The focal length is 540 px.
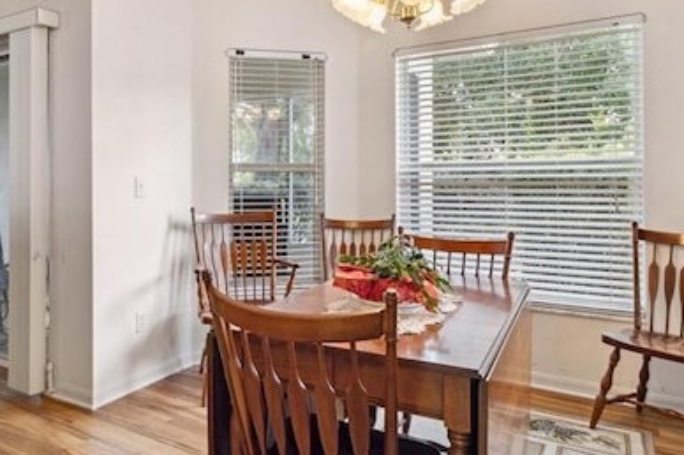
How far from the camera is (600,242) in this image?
3.14 metres

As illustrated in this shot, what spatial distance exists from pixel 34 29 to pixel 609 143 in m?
3.20

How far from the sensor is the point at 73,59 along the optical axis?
2698 mm

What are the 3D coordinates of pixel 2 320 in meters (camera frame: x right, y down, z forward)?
(-2.17, 0.59, 3.26)

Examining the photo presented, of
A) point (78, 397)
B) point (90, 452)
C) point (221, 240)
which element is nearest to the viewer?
point (90, 452)

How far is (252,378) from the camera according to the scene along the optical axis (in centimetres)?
126

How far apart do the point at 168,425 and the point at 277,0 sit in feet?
8.72

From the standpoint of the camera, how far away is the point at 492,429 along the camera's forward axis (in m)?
1.36

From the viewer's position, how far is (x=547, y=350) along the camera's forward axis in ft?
10.7

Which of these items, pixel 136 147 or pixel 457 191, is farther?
pixel 457 191

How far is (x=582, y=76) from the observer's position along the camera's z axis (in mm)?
3090

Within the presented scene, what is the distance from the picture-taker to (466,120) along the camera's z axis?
11.1ft

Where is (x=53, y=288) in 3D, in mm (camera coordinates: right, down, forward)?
(-1607, 338, 2864)

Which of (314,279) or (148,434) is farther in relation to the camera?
(314,279)

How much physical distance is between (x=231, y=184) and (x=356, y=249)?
94 cm

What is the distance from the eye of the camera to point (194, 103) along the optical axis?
338 centimetres

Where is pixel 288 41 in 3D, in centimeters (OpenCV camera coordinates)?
(-37, -125, 352)

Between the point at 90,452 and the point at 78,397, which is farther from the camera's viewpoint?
the point at 78,397

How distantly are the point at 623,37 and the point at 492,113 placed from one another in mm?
752

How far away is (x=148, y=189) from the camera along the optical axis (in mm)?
3045

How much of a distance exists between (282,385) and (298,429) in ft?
0.53

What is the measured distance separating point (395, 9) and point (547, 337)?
2071 mm

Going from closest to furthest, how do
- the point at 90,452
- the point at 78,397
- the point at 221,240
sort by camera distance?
1. the point at 90,452
2. the point at 78,397
3. the point at 221,240
